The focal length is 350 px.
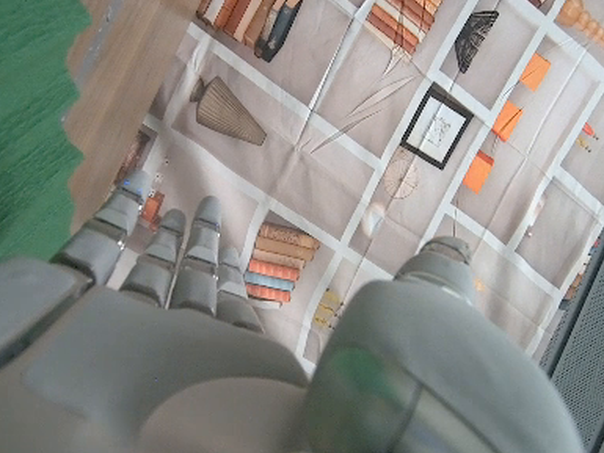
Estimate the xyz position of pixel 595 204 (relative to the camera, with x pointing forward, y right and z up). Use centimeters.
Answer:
(78.1, 54.4, 3.8)

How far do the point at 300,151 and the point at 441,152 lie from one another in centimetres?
25.7

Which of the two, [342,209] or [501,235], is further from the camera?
[501,235]

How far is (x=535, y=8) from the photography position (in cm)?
70.1

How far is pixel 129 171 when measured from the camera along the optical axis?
0.504 metres

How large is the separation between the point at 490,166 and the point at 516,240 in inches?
5.59

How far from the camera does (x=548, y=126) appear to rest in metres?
0.732

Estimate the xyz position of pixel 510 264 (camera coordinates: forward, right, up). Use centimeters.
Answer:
(73.9, 37.9, -6.6)

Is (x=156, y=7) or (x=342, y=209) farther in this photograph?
(x=342, y=209)

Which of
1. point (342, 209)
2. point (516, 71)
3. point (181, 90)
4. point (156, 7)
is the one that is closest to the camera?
point (156, 7)

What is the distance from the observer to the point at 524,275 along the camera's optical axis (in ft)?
2.462

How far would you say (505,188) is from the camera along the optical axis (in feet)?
2.359

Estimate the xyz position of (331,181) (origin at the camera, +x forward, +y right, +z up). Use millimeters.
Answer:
(614, 44, 72)

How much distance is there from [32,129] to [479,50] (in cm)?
70.9

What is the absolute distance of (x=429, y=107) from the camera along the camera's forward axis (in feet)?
2.152

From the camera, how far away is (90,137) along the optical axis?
1.026ft

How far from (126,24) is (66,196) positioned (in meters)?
0.148

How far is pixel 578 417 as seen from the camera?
1329 mm

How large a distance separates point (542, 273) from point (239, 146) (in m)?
0.622

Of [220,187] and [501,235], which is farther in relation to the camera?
[501,235]

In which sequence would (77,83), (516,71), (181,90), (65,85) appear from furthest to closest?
(516,71) → (181,90) → (77,83) → (65,85)

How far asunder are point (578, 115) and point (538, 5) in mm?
198

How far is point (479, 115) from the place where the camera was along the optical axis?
0.687 metres
